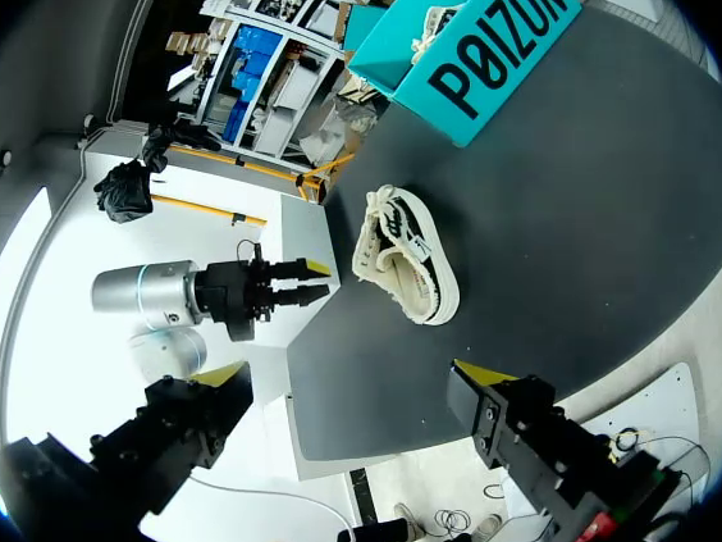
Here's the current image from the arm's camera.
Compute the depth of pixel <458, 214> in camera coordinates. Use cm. 37.7 cm
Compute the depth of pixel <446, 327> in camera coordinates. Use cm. 36.2 cm
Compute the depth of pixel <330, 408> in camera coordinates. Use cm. 56.7 cm
